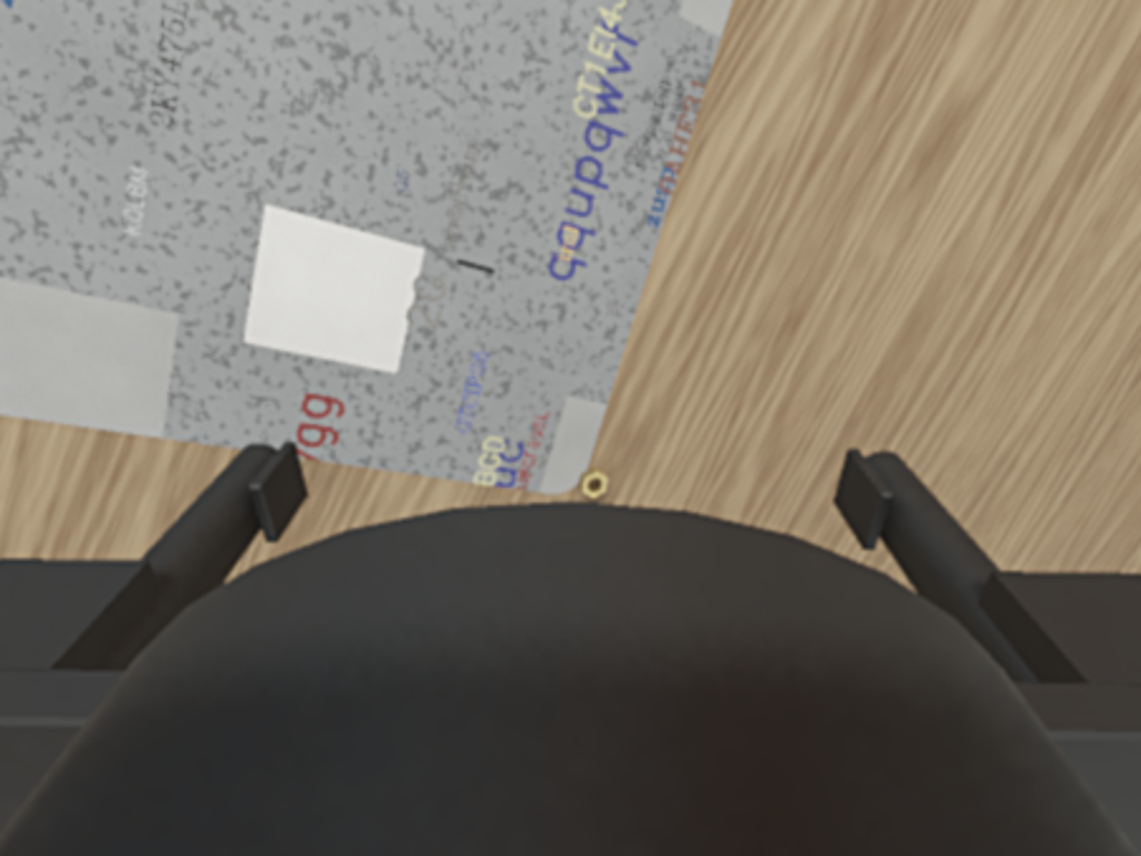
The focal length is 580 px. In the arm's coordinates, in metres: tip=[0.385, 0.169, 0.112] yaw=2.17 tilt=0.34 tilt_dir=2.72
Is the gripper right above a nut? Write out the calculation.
Nut: pixel (597, 488)
Where the gripper would land: (487, 353)
Gap right in the picture ≈ 0.041 m
Gap up in the picture ≈ -0.057 m
Picture right, in the arm's axes = (cos(yaw), sin(yaw)) = (cos(2.17), sin(2.17)) = (-0.564, 0.826)
Picture up, in the arm's axes = (-sin(yaw), cos(yaw)) = (-0.826, -0.564)
Move = gap right · picture right + gap up · picture up = 0.041 · (-0.564, 0.826) + (-0.057) · (-0.826, -0.564) = (0.024, 0.066) m
New position = tip + move = (0.385, 0.169) + (0.024, 0.066) = (0.409, 0.235) m
Length of the move = √(0.024² + 0.066²) = 0.070 m
Lined up (within 0.02 m)? 0.070 ≥ 0.02, so no
